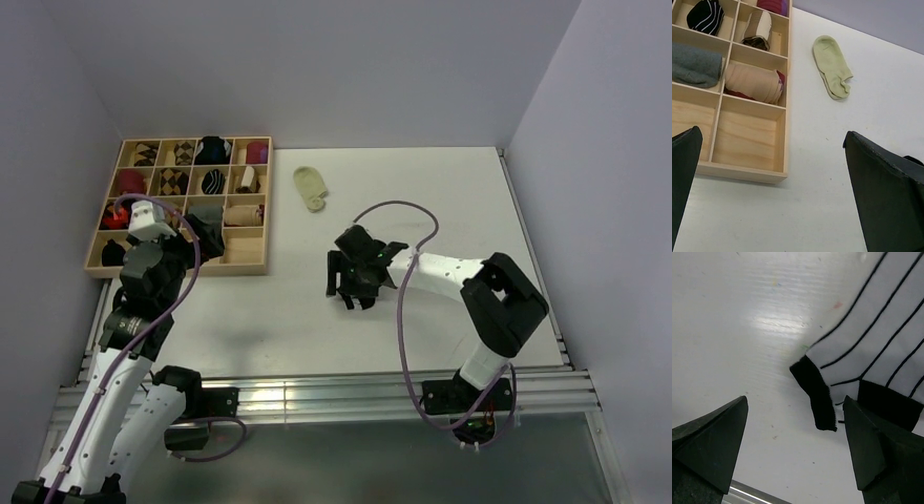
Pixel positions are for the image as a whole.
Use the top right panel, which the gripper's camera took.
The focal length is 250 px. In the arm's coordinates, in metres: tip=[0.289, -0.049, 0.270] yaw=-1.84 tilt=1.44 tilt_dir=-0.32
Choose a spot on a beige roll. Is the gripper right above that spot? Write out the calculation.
Beige roll: pixel (753, 82)
Going straight down, the gripper lands at: (709, 205)
Gap right in the image ~ 0.031 m
Gap up in the image ~ 0.181 m
Image right, in the arm's axes = (cos(yaw), sin(yaw)) = (cos(-1.84), sin(-1.84)) = (-0.266, -0.964)
Image up, in the arm's axes = (-sin(yaw), cos(yaw)) = (0.964, -0.266)
Move = gap right * image right + gap up * image up = 0.031 * (-0.266, -0.964) + 0.181 * (0.964, -0.266) = (0.166, -0.078) m
Target = tip + move = (0.289, -0.049) + (0.166, -0.078) = (0.455, -0.127) m
Length of the move = sqrt(0.166**2 + (-0.078)**2) = 0.183 m
Lined up (within 0.02 m)? 0.183 >= 0.02, so no
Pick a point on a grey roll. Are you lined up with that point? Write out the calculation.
Grey roll: pixel (692, 63)
Going straight down, the gripper lands at: (709, 205)
Gap right in the image ~ -0.066 m
Gap up in the image ~ 0.205 m
Image right, in the arm's axes = (cos(yaw), sin(yaw)) = (cos(-1.84), sin(-1.84)) = (-0.266, -0.964)
Image up, in the arm's axes = (-sin(yaw), cos(yaw)) = (0.964, -0.266)
Move = gap right * image right + gap up * image up = -0.066 * (-0.266, -0.964) + 0.205 * (0.964, -0.266) = (0.215, 0.009) m
Target = tip + move = (0.289, -0.049) + (0.215, 0.009) = (0.504, -0.040) m
Length of the move = sqrt(0.215**2 + 0.009**2) = 0.215 m
Lined up (within 0.02 m)? 0.215 >= 0.02, so no
